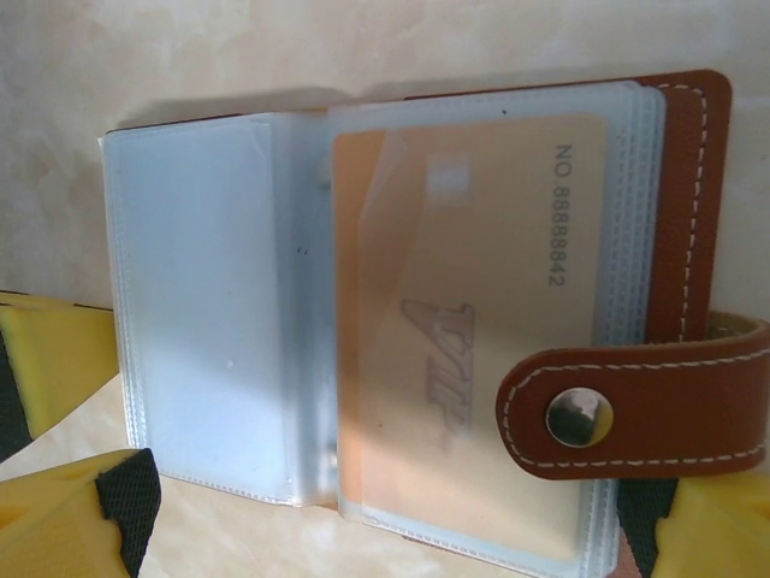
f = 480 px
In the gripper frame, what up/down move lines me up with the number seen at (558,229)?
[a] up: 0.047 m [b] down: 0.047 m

a

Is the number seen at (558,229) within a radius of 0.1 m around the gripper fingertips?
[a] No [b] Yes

b

